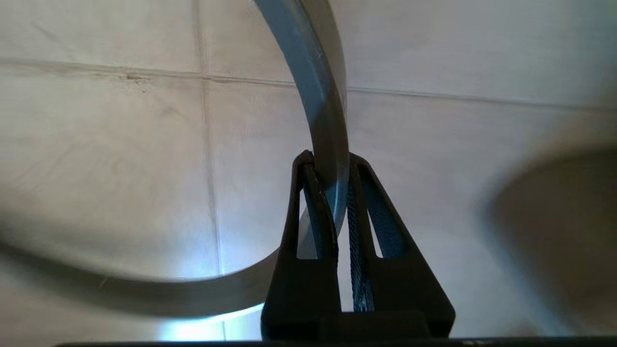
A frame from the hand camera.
- camera depth of the spot at (36, 167) (mm): 173
- distance camera to the spot at (396, 29) (mm): 145
- the spot at (442, 173) distance from viewpoint (mm): 220
